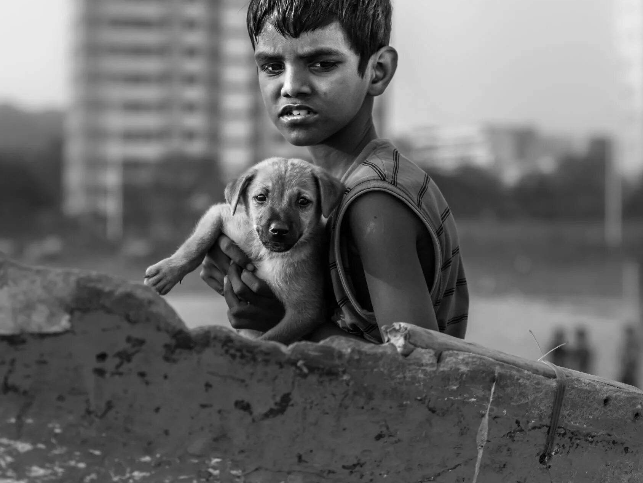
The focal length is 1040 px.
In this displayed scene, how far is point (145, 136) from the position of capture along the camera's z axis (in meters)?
66.5

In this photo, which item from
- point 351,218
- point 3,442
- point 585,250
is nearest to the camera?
point 3,442

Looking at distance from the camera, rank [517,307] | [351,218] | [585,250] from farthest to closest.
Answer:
[585,250] → [517,307] → [351,218]

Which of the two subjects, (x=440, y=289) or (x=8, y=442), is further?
(x=440, y=289)

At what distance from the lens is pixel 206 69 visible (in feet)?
217

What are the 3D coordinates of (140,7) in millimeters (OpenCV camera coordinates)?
(-11450, -14744, 65551)

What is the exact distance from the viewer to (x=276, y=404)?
6.72 ft

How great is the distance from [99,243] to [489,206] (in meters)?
17.5

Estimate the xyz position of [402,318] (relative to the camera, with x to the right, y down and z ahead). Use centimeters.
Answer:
(17, 16, 223)

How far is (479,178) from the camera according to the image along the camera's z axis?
4959 centimetres

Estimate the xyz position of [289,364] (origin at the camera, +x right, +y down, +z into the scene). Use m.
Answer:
(-0.06, 0.24, 2.05)

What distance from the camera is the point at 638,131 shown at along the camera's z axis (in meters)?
70.5

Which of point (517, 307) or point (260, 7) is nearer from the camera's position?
point (260, 7)

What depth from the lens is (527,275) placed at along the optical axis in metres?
42.7

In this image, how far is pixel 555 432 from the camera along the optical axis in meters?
2.22

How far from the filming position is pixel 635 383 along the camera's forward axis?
1468 cm

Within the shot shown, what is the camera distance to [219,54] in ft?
216

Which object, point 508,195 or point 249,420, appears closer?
point 249,420

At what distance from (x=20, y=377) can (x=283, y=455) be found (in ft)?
1.73

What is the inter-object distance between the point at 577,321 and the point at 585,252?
12.7m

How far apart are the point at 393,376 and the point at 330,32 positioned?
0.81 metres

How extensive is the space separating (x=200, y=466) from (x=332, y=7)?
3.47 feet

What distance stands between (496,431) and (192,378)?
0.65 m
